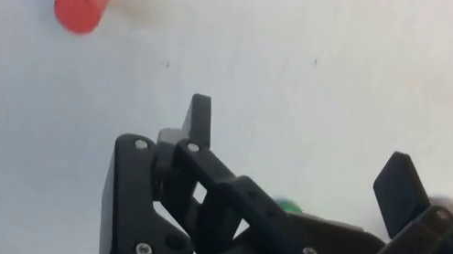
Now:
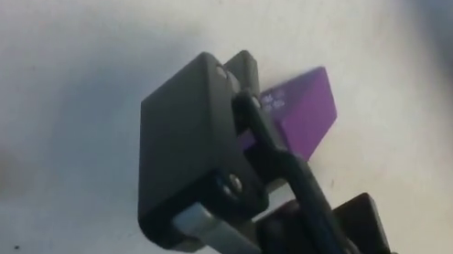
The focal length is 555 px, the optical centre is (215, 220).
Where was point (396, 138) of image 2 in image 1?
out of view
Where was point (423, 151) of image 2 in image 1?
out of view
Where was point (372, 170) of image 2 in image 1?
out of view
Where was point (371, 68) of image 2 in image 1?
out of view
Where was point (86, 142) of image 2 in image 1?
out of view
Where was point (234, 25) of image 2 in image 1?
out of view
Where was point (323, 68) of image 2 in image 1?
out of view
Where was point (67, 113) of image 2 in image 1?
out of view
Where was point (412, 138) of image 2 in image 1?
out of view
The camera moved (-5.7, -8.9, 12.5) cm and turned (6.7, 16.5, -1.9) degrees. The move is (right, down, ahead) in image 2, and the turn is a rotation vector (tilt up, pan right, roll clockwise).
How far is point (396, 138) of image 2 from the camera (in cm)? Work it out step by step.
Same point in image 1: out of view, so can't triangulate
Depth by eye ≈ 28.9 cm
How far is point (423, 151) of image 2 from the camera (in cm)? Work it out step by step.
Same point in image 1: out of view, so can't triangulate
Depth by eye ≈ 29.6 cm
